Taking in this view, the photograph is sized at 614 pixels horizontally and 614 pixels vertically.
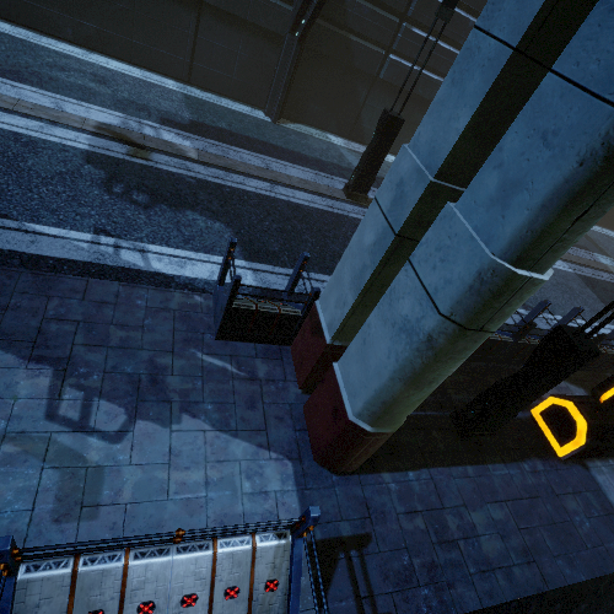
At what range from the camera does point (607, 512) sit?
6.60m

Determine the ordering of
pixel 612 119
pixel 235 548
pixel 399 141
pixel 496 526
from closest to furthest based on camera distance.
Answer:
pixel 612 119, pixel 235 548, pixel 496 526, pixel 399 141

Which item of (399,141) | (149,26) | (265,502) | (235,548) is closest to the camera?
(235,548)

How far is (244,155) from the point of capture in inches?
439

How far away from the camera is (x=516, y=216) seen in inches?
112

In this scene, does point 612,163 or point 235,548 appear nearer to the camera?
point 612,163

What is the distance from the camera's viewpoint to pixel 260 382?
5905 mm

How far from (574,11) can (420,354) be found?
9.50 feet

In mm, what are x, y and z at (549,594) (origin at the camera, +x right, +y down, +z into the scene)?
(3444, 4085, 5315)

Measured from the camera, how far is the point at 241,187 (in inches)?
387

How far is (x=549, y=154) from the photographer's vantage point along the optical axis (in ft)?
8.77

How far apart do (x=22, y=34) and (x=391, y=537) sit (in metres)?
14.9

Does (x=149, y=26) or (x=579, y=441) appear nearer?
(x=579, y=441)

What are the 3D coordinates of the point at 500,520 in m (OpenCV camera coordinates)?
(2.91, 3.20, 5.70)

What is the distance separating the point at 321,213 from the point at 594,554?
8830mm

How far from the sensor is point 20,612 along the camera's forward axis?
9.54 feet

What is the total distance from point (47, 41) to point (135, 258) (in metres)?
9.22

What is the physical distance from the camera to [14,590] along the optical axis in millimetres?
2881

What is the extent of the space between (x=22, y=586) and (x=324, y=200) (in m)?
9.90

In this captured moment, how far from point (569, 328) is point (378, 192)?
130 inches

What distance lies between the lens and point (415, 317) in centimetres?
367

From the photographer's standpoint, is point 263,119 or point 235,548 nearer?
point 235,548

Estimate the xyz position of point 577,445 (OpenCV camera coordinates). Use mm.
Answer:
(4737, 2418, 6636)
